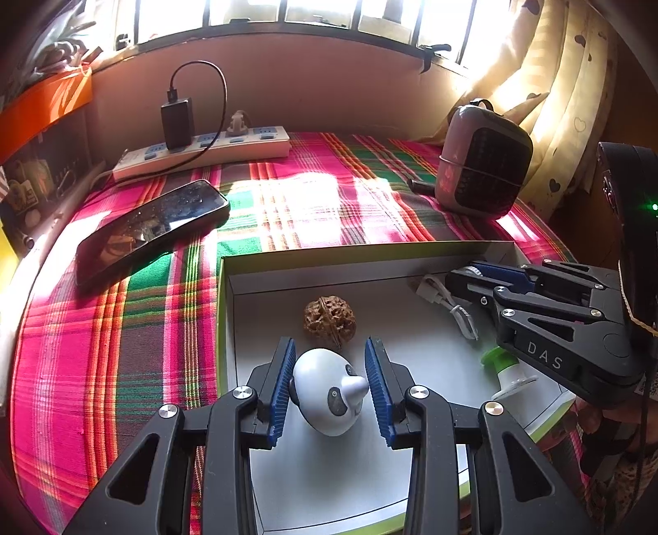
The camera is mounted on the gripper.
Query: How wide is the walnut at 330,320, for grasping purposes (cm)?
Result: 3.0 centimetres
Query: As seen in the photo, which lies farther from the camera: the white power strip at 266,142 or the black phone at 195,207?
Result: The white power strip
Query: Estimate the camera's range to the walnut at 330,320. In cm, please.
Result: 12.9 centimetres
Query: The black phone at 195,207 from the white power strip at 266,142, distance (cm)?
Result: 14.6 centimetres
